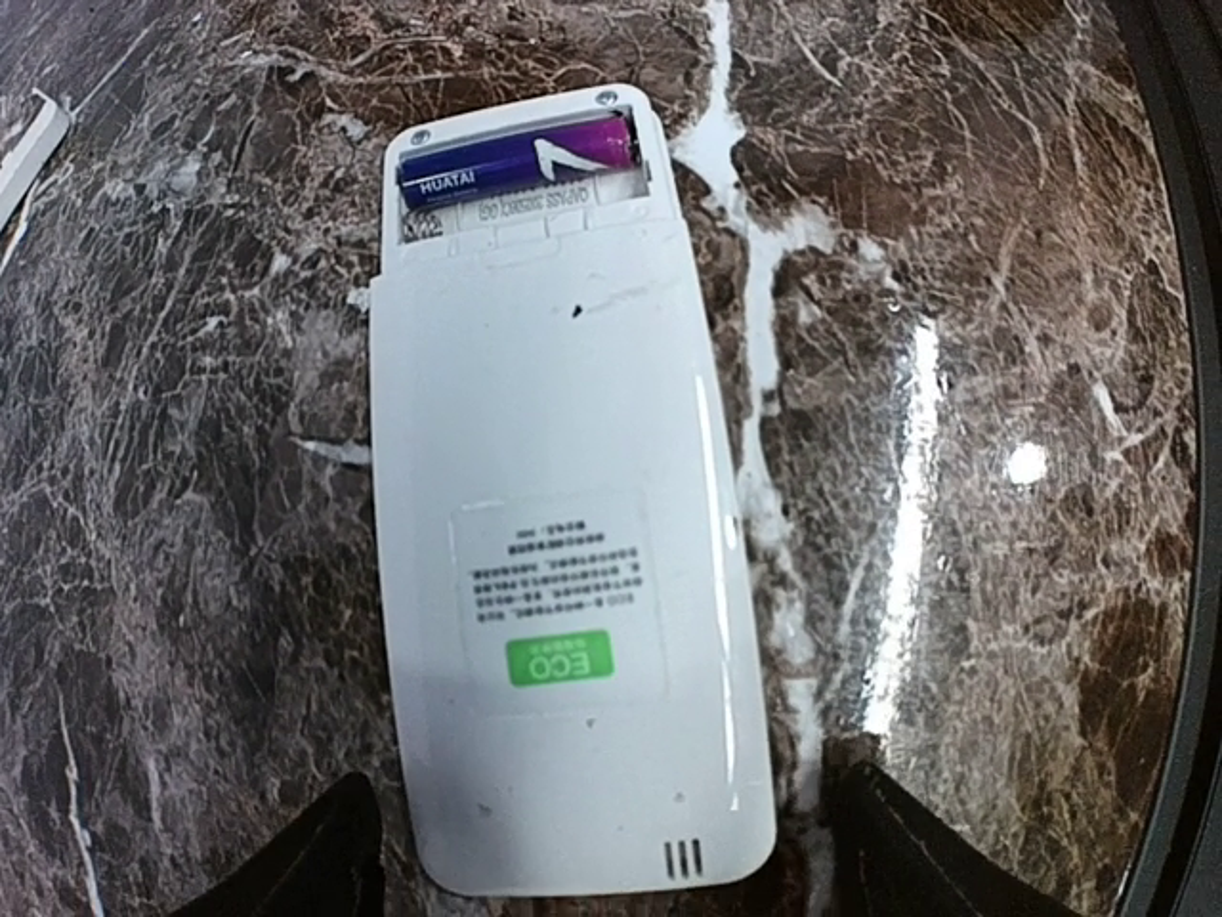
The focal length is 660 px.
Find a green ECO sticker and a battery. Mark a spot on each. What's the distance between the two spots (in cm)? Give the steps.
Green ECO sticker: pixel (566, 658), depth ≈ 8.8 cm
Battery: pixel (506, 163), depth ≈ 11.1 cm
Difference across the image ≈ 8.3 cm
Depth difference = 11.1 − 8.8 = 2.3 cm
Straight-line distance = √(difference across the image² + depth difference²) = √(8.3² + 2.3²) = 8.6 cm
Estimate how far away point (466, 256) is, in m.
0.102
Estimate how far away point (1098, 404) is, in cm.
10.0
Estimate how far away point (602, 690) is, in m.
0.087
